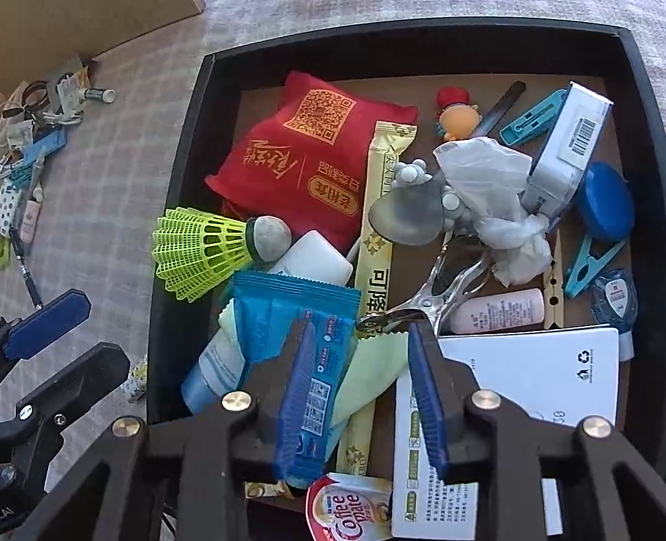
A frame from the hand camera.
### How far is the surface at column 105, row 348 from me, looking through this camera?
131 mm

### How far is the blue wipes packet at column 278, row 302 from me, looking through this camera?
195 mm

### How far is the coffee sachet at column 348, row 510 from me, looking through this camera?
197 mm

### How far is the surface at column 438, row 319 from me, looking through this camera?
181 mm

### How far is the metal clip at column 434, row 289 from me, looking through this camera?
194 mm

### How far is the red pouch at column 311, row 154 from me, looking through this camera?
209 mm

